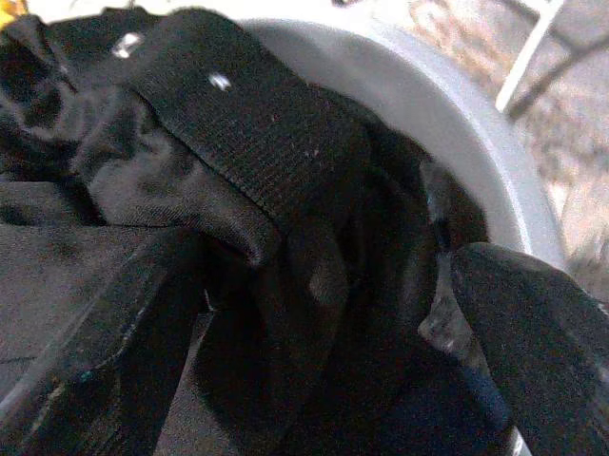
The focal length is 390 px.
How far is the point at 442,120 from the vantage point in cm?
16.7

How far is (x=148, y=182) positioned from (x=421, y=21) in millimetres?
951

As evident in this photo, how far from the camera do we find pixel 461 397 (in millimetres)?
111

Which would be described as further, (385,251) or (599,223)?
(599,223)

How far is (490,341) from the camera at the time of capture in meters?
0.083

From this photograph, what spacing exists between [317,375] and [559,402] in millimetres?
56

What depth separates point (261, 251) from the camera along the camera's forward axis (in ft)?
0.312

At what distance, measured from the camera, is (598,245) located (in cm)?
68.6

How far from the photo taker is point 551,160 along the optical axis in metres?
0.743

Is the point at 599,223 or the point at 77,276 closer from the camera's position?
the point at 77,276

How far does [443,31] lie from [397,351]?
922 millimetres

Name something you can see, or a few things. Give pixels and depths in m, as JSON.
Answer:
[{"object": "black fabric", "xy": [246, 142], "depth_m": 0.101}]

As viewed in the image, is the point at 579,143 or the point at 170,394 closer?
the point at 170,394

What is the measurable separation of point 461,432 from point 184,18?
152 mm

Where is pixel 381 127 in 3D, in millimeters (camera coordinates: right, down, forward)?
(38, -52, 197)

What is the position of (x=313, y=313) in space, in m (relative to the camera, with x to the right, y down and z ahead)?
(0.002, 0.023, 0.105)

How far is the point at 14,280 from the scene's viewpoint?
10.1 centimetres

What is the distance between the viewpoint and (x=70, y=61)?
0.412ft
